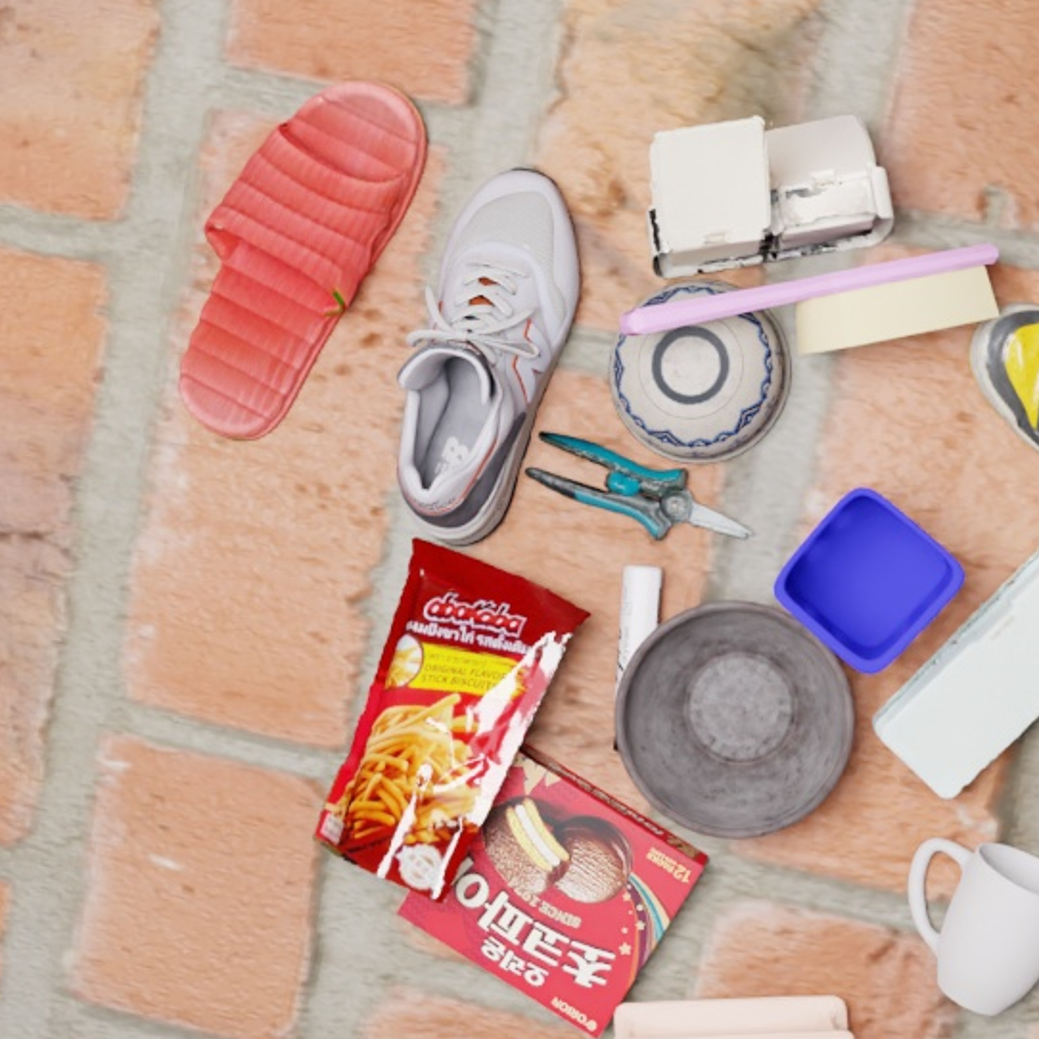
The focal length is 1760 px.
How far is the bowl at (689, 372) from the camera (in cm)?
108.1
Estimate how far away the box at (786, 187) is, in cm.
100.4
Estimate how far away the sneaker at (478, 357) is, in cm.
106.4
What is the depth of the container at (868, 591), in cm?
105.2
